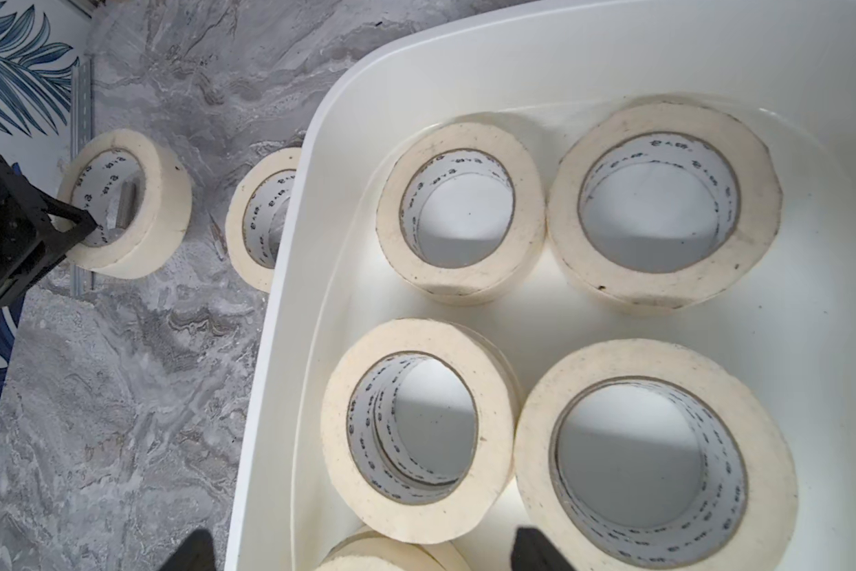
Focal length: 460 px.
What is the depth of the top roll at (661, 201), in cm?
26.6
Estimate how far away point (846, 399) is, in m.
0.246
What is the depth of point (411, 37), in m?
0.312
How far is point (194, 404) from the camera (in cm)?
42.0
